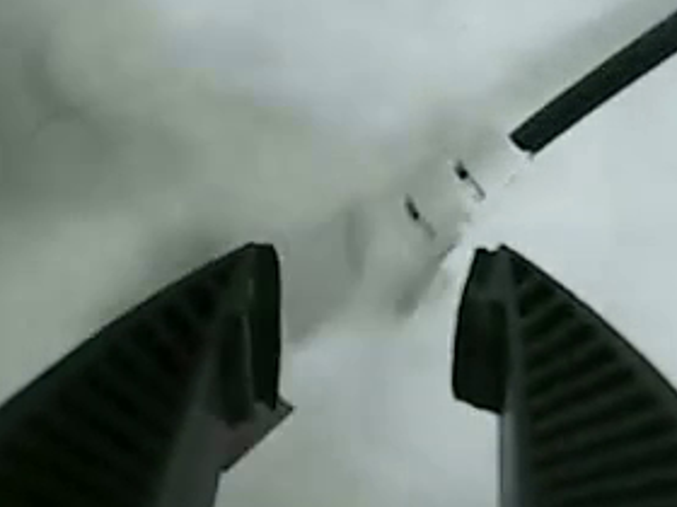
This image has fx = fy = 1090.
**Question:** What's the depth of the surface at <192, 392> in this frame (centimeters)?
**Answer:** 11

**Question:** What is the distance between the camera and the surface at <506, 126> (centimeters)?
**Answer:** 13

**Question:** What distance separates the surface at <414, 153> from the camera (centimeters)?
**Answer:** 14

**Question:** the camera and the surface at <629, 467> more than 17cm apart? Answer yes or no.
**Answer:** No.

